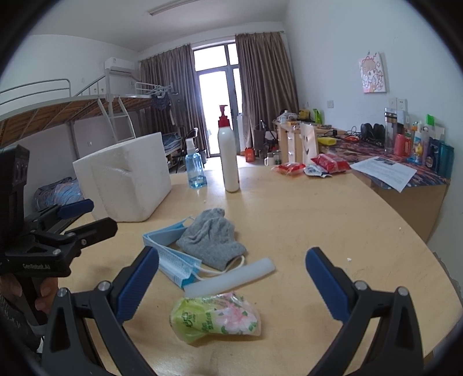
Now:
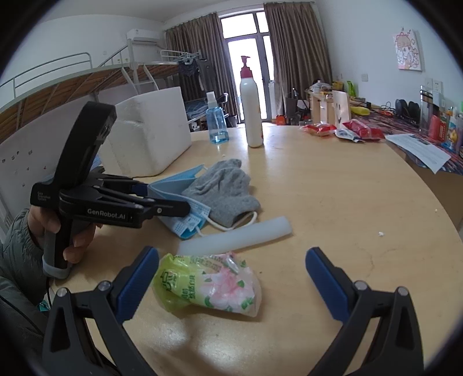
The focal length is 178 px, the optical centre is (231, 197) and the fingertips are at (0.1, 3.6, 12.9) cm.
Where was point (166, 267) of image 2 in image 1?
[184, 309]
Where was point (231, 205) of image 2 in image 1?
[223, 251]
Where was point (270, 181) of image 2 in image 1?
[251, 226]
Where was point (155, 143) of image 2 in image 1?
[142, 190]
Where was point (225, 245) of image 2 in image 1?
[223, 285]
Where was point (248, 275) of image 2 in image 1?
[248, 306]
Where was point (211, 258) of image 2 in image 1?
[218, 297]
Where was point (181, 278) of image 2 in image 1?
[200, 315]
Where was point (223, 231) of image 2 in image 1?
[219, 274]
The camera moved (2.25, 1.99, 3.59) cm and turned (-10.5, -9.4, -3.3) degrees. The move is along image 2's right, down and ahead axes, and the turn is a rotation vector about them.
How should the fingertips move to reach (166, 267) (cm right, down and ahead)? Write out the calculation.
In image 1: (184, 309)
Lens distortion: significant, but it mostly cancels in the depth
With the camera's turn undone = (184, 309) rotated by (10.5, 9.4, 3.3) degrees = (212, 264)
Parallax in x = 212 - 166 = 46 px
Pixels from centre = 212 - 231 = -19 px
Depth = (focal length * move right - pixels from centre * move ahead) / parallax = (178 * 2.25 - (-19) * 3.59) / 46 = (400.5 - (-68.21)) / 46 = 468.71 / 46 = 10.2 cm
Right of the camera ~ -4.2 cm
Down from the camera ~ 4.5 cm
From the fingertips = (right, down, depth) - fingertips = (-4.2, 4.5, 10.2) - (0.1, 3.6, 12.9) = (-4.3, 0.9, -2.7) cm
Between the fingers? maybe
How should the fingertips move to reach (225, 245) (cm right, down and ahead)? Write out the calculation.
In image 1: (223, 285)
Lens distortion: small
With the camera's turn undone = (223, 285) rotated by (10.5, 9.4, 3.3) degrees = (248, 248)
Parallax in x = 248 - 225 = 23 px
Pixels from centre = 248 - 231 = 17 px
Depth = (focal length * move right - pixels from centre * move ahead) / parallax = (178 * 2.25 - 17 * 3.59) / 23 = (400.5 - 61.03) / 23 = 339.47 / 23 = 14.8 cm
Right of the camera = (x - centre x) * depth / focal length = (225 - 231) * 14.8 / 178 = -0.5 cm
Down from the camera = (y - centre y) * depth / focal length = (245 - 197) * 14.8 / 178 = 4.0 cm
From the fingertips = (right, down, depth) - fingertips = (-0.5, 4.0, 14.8) - (0.1, 3.6, 12.9) = (-0.6, 0.4, 1.9) cm
Between the fingers? no
